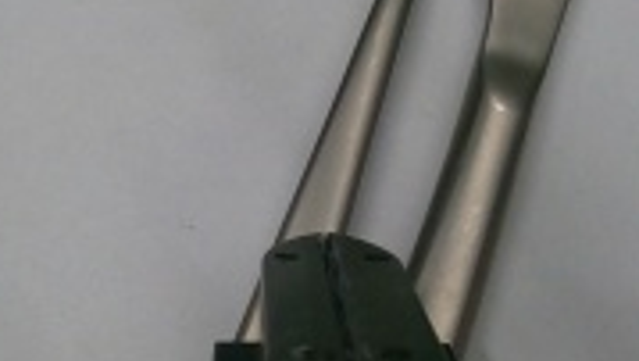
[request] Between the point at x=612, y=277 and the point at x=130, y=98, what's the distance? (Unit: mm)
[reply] 82 millimetres
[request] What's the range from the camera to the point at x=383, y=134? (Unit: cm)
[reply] 12.9 centimetres
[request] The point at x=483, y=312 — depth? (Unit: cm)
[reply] 11.7 centimetres
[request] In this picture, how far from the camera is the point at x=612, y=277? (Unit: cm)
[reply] 12.0 centimetres
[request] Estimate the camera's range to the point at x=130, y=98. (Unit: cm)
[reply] 13.2 centimetres
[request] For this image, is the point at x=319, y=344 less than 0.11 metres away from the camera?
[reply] yes
